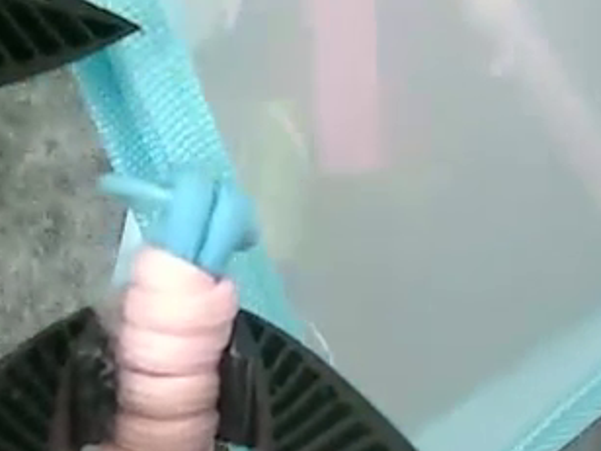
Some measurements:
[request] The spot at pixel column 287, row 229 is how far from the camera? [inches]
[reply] 8.8
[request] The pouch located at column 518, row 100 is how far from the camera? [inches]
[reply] 9.5
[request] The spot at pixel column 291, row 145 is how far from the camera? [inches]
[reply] 8.8
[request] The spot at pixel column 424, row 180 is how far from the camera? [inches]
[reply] 9.3
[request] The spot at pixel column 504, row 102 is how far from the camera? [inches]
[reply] 9.5
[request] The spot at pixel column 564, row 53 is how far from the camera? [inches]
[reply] 9.5
